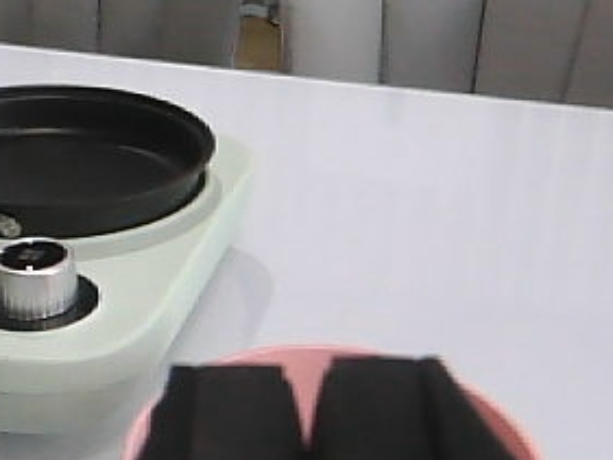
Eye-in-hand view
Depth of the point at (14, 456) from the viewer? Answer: 42.7 centimeters from the camera.
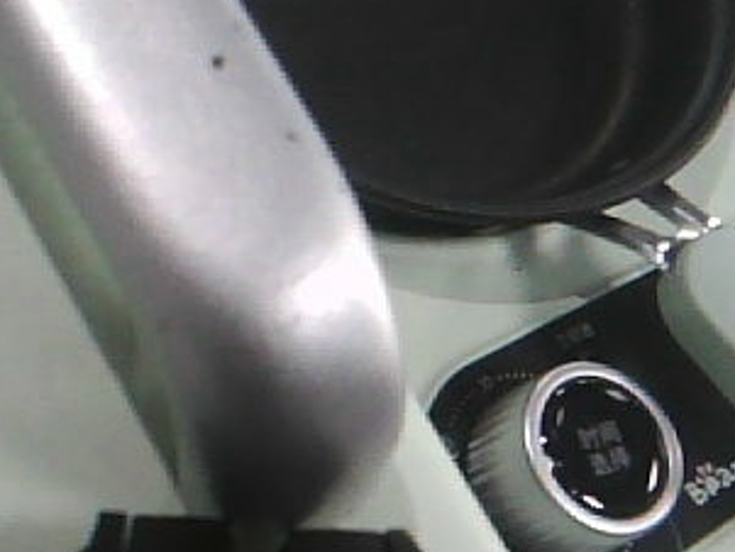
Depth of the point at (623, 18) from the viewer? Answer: 29.3 centimeters from the camera.
